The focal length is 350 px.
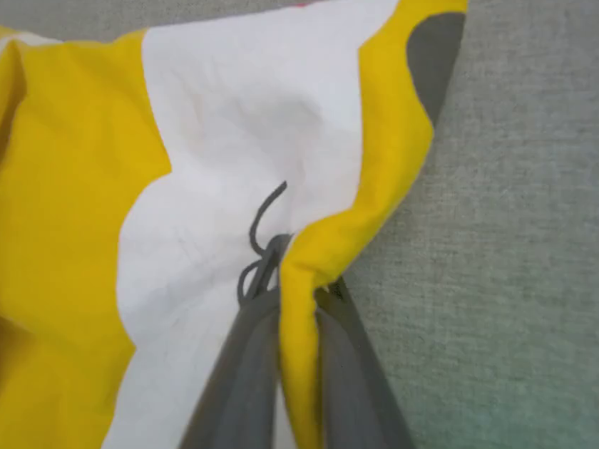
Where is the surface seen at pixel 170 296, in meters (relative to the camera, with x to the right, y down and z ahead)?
(-0.041, 0.023, 0.111)

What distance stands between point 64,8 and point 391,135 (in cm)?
20.5

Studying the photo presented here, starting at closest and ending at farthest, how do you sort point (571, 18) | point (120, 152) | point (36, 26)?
point (571, 18) < point (120, 152) < point (36, 26)

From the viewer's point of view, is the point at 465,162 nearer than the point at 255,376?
No

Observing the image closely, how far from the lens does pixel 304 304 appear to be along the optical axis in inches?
3.14

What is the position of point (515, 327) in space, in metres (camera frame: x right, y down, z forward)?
(0.052, 0.025, 0.087)

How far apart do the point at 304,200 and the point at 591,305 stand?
7.1cm

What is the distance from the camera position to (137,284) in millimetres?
114

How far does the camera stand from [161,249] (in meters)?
0.114

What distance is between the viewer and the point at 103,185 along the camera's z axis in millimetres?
129

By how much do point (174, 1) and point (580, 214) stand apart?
169mm

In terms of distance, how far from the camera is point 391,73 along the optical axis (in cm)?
8.8

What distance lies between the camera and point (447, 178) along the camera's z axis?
97 mm

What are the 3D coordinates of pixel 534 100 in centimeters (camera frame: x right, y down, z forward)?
(6.2, -3.3, 9.3)

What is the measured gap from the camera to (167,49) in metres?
0.111

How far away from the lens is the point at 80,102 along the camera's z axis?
13.5 centimetres

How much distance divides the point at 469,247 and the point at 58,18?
0.231 meters

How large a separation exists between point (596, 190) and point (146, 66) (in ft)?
0.440

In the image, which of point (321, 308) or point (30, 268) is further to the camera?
point (30, 268)

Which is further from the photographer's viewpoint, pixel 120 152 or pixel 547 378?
pixel 120 152

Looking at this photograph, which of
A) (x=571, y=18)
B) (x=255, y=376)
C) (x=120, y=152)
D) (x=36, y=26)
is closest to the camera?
(x=255, y=376)

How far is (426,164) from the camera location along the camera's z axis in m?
0.099

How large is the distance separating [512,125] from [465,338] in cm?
5.7
